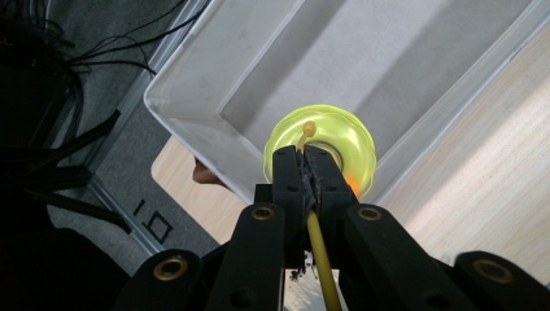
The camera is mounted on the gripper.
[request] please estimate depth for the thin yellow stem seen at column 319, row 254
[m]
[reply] Its depth is about 0.076 m.
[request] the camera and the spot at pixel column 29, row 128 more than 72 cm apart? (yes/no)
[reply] Yes.
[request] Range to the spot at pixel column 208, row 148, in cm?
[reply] Looks like 34.9 cm.
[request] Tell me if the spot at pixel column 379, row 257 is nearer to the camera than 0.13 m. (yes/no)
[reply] Yes.
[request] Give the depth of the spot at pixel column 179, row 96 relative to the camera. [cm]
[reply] 38.1 cm or so.
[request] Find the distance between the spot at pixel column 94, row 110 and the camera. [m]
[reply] Somewhere near 1.417 m.
